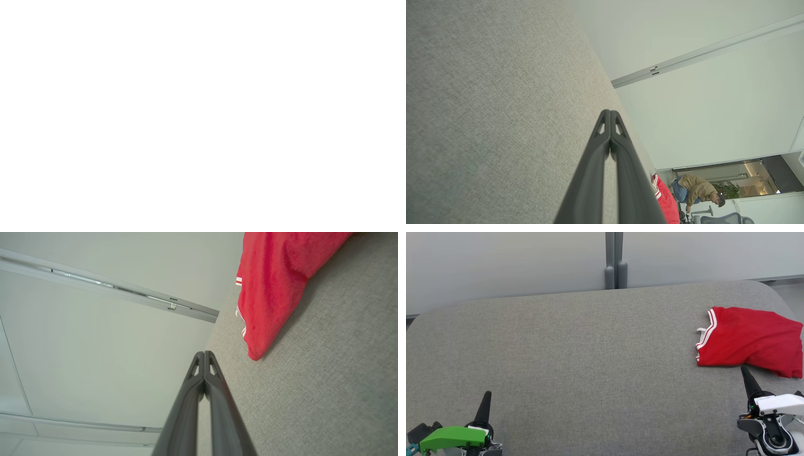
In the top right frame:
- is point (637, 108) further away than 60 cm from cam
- Yes
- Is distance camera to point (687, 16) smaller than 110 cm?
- Yes
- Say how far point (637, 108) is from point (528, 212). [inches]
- About 32.2 in apart.
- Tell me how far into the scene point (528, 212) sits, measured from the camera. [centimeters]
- It's about 14.8 cm away.
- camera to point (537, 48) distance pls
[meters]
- The camera is 0.204 m from point (537, 48).
